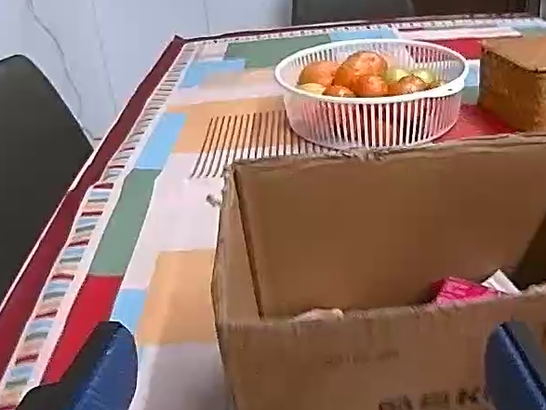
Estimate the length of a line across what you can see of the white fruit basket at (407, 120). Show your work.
Actual span ≈ 22.2 cm
Edge pixels: (283, 98), (463, 89)
Span in pixels = √((463 - 283)² + (98 - 89)²) = 180 px
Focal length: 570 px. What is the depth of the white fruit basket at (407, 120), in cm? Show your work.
Depth = focal length × actual span / span in pixels = 570 × 22.2 / 180 = 70.3 cm
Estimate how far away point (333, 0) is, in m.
1.78
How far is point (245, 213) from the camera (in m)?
0.36
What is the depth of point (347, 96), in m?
0.67
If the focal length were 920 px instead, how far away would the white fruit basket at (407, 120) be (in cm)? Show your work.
Depth = focal length × actual span / span in pixels = 920 × 22.2 / 180 = 113.5 cm
